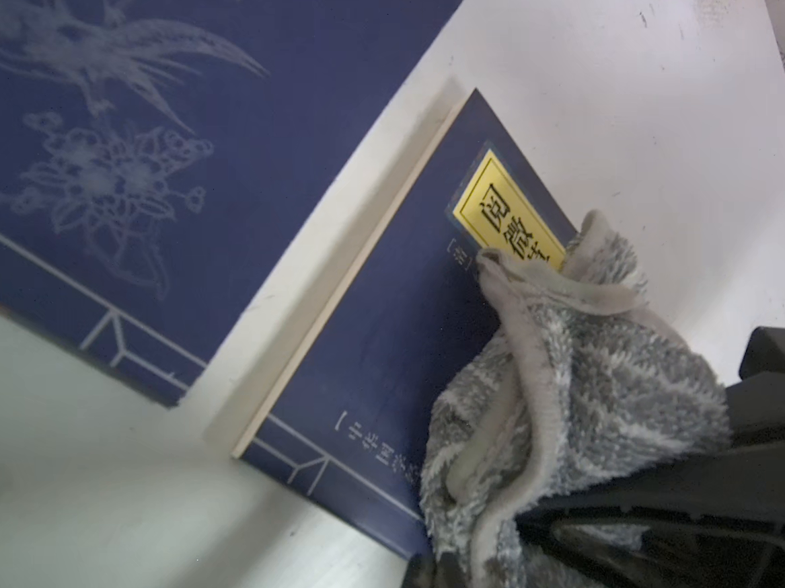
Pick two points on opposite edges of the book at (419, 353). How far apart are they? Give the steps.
Physical size ≈ 12.9 cm
Endpoints: (326, 508), (532, 168)
Size in pixels = √((532 − 326)² + (508 − 168)²) = 398 px
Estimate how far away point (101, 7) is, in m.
0.09
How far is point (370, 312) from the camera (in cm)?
12.3
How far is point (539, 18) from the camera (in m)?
0.20
